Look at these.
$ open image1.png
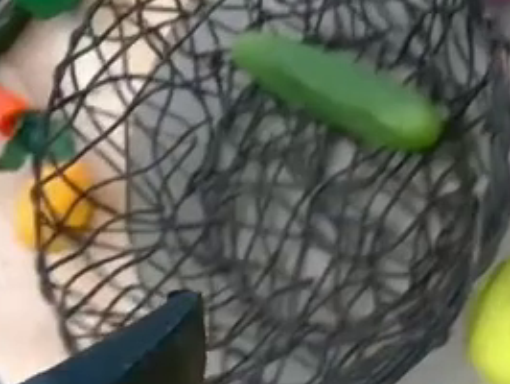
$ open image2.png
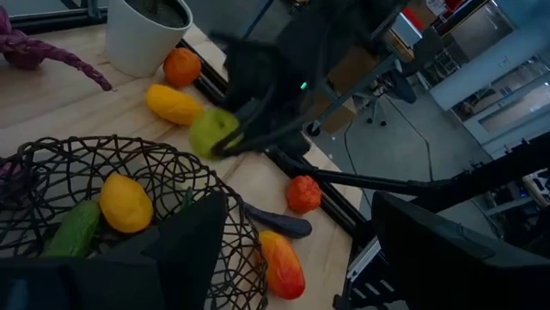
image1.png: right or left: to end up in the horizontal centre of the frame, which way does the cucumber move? Left
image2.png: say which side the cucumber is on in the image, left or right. Left
